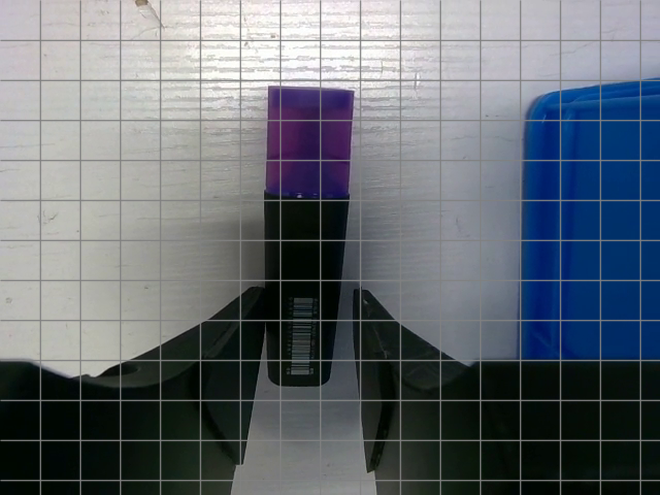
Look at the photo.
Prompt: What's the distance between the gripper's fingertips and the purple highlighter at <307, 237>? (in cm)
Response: 2.9 cm

